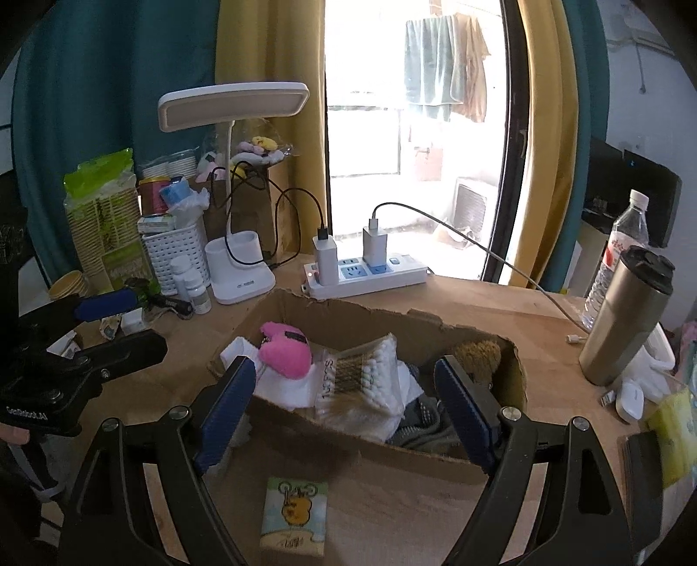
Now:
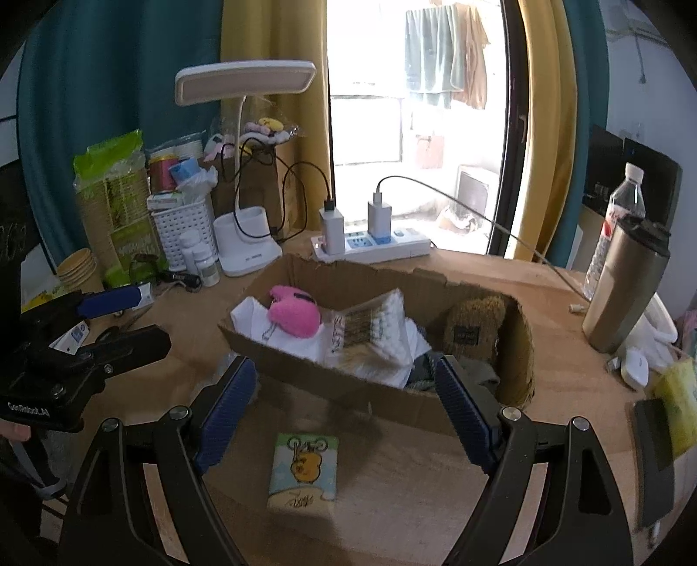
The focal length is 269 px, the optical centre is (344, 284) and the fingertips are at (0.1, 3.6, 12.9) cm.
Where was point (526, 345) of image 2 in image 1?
[520, 388]
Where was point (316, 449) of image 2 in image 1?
[306, 494]
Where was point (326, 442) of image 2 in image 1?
[315, 488]
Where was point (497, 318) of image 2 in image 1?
[492, 364]
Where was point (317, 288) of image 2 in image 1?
[309, 324]
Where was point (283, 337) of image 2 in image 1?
[274, 377]
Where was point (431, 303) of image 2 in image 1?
[425, 344]
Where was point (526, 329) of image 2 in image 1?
[521, 373]
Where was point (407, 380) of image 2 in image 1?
[397, 427]
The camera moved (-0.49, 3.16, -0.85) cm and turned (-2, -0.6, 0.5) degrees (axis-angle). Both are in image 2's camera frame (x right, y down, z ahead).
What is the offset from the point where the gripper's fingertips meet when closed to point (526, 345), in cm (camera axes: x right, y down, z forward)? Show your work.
Match in image 1: (520, 388)
Lens distortion: too large to triangulate
Estimated depth: about 18.0 cm
Right of the camera: about 14.9 cm
Down from the camera: about 5.0 cm
Offset = (right, down, depth) - fingertips = (14.9, 5.0, 18.0) - (0.1, 3.6, 12.9) = (14.8, 1.4, 5.1) cm
Is that point where the fingertips would close? no
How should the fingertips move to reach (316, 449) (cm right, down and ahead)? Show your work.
Match in image 1: (306, 494)
Lens distortion: too large to triangulate
Estimated depth: about 16.6 cm
Right of the camera: about -2.1 cm
Down from the camera: about 11.8 cm
Offset = (right, down, depth) - fingertips = (-2.1, 11.8, 16.6) - (0.1, 3.6, 12.9) = (-2.2, 8.2, 3.7) cm
Is that point where the fingertips would close? no
